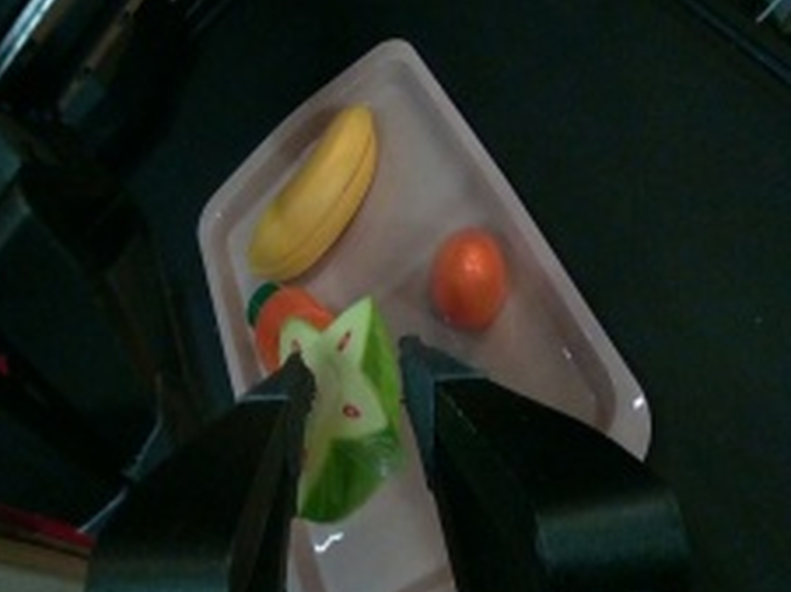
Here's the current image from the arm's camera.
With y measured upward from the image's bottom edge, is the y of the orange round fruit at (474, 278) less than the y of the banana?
yes
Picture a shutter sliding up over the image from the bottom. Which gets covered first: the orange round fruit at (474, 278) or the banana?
the orange round fruit
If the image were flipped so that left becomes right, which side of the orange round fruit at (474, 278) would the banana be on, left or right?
right
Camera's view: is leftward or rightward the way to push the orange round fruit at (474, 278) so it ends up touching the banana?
leftward
